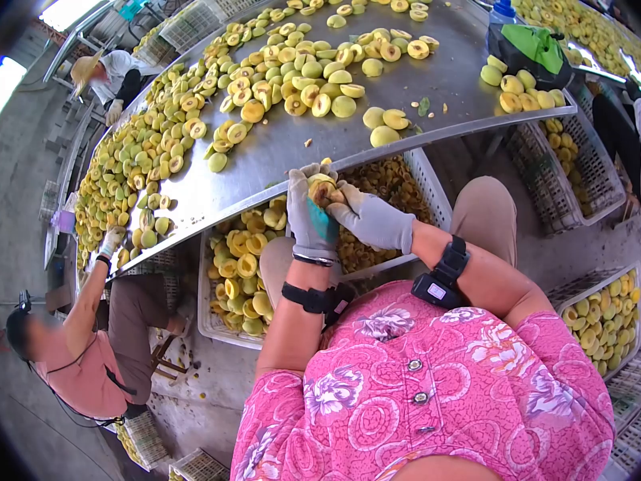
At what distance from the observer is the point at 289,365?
329 mm

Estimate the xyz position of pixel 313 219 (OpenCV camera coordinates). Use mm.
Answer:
(-9, -30, 354)

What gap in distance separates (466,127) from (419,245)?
0.301 meters

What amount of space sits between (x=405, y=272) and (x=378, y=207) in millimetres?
650

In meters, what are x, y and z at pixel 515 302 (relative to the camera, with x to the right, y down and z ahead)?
(0.261, 0.083, 0.246)

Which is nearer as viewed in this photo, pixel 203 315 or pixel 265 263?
pixel 265 263

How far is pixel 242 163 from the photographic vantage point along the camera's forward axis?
0.619m

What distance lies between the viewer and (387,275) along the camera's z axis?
88.7 cm

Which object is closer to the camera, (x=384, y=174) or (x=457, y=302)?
(x=457, y=302)

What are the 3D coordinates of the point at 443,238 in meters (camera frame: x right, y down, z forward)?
(0.166, -0.004, 0.304)

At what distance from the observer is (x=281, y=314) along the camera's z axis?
0.359 metres

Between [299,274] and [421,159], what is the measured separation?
18.51 inches

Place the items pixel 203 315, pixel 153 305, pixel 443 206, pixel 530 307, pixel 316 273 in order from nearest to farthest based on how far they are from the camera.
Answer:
pixel 530 307
pixel 316 273
pixel 443 206
pixel 203 315
pixel 153 305

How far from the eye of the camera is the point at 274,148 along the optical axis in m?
0.591

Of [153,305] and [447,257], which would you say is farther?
[153,305]

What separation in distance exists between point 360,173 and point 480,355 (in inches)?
30.71

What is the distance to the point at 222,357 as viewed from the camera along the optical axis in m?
1.005

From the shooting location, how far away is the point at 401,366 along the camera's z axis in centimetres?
21.7

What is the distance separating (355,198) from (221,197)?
1.367 feet

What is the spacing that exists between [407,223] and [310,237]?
138mm

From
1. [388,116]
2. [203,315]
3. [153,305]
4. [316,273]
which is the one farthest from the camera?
[153,305]

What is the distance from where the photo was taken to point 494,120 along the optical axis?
37.3 cm

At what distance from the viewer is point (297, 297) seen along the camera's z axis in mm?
358
